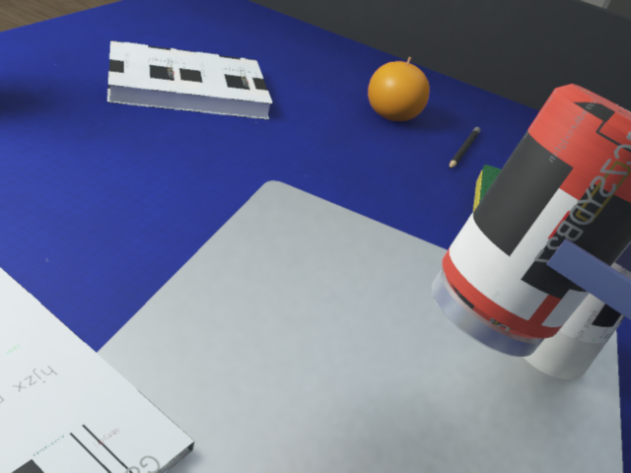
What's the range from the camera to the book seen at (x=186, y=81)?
Around 28.1 inches.
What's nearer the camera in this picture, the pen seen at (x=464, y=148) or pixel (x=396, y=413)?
Pixel (x=396, y=413).
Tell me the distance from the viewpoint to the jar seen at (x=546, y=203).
Around 13.3 inches.
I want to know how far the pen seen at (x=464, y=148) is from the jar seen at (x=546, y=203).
Around 17.7 inches.
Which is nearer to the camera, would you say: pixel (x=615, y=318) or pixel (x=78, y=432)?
Pixel (x=78, y=432).
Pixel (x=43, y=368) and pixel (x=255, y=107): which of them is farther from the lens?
Pixel (x=255, y=107).
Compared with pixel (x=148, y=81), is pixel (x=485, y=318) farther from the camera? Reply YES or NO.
NO.
